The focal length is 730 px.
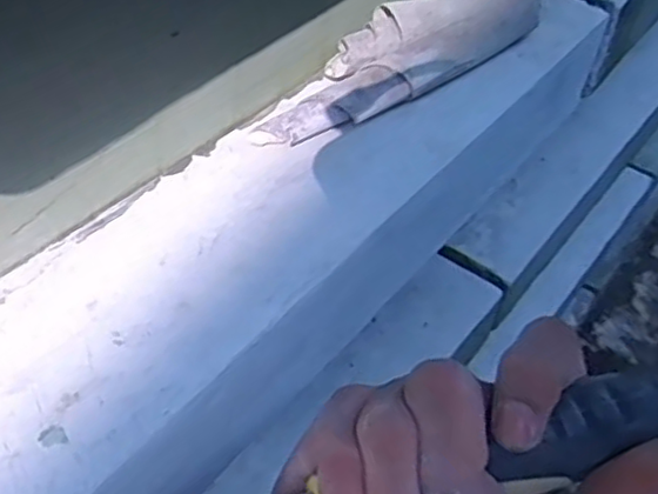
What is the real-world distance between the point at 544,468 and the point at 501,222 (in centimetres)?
53.5

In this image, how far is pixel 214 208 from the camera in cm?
32.5

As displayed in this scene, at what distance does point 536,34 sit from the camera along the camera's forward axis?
437 mm

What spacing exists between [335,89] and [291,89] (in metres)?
0.04

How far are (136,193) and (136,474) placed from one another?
0.413 ft

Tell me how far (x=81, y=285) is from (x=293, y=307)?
0.281 ft

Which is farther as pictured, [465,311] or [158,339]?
[465,311]

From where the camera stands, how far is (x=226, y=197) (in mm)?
331

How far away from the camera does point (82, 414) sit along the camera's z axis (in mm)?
251

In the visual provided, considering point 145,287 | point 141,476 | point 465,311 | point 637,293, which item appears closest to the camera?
point 141,476

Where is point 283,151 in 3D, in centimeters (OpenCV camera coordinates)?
(-2.3, -4.7, 35.5)

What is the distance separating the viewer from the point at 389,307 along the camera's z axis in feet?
2.16

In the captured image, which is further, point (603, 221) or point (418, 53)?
point (603, 221)

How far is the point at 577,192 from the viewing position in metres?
0.81

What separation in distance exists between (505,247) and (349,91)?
1.330ft

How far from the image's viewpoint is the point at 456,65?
384 mm

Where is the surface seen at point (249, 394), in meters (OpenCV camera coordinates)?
(-0.033, 0.060, 0.306)

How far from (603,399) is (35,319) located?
0.644ft

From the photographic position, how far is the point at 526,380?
0.711 feet

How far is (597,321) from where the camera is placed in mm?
2040

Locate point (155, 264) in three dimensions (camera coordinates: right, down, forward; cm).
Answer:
(-7.2, 0.7, 30.0)

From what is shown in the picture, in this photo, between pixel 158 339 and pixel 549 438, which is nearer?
pixel 549 438

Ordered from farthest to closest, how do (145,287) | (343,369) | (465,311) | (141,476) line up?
(465,311)
(343,369)
(145,287)
(141,476)
